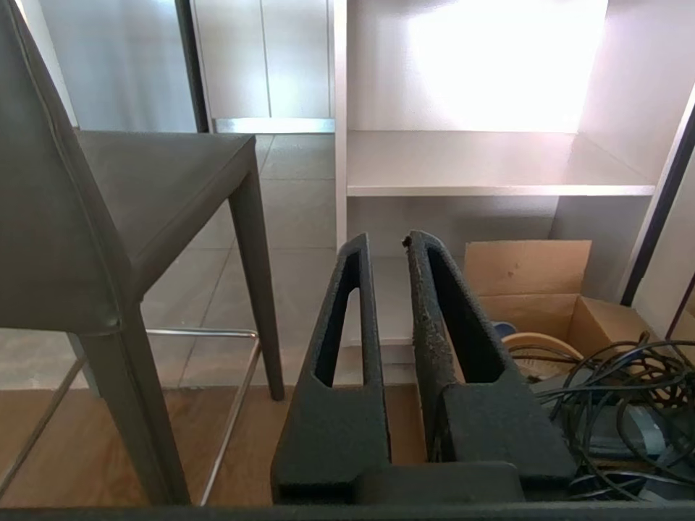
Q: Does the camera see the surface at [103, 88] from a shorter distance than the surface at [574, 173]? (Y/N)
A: N
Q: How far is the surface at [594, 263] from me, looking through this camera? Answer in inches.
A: 38.8 in
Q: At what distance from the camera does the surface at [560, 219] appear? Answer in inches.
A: 44.7 in
